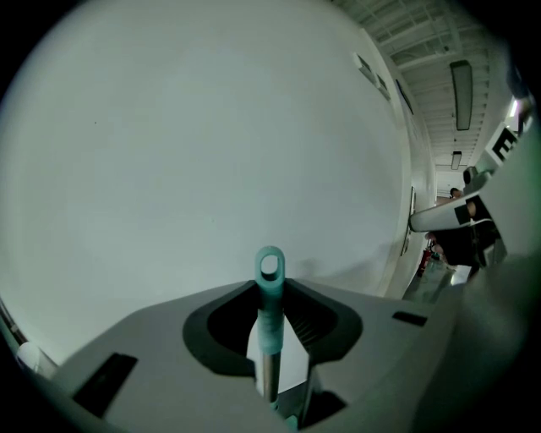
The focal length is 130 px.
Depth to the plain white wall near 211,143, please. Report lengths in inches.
4.4 in
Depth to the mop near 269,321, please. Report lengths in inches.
3.8 in
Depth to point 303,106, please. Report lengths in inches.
5.7 in
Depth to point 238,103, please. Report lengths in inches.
4.5 in
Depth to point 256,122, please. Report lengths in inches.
4.9 in
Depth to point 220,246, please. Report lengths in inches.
5.2 in
